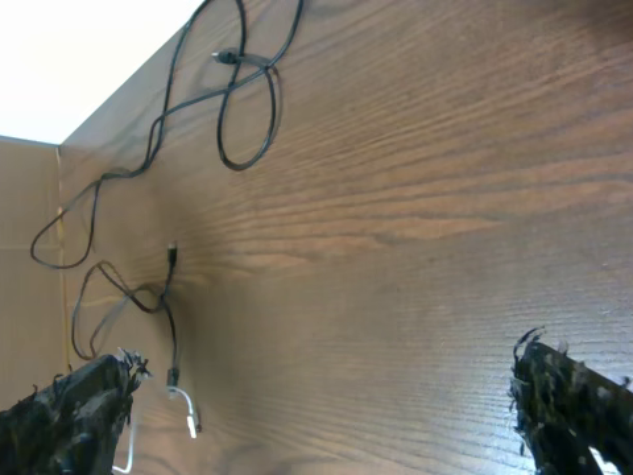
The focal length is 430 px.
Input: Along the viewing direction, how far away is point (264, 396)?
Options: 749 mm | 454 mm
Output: 454 mm
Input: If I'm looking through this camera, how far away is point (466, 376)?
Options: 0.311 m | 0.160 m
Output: 0.311 m
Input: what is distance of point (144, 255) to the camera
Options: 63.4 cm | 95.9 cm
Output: 63.4 cm
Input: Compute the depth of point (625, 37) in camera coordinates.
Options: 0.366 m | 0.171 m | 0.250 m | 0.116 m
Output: 0.250 m
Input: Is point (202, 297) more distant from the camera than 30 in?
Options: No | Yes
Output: No
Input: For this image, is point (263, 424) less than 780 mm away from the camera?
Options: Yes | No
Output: Yes
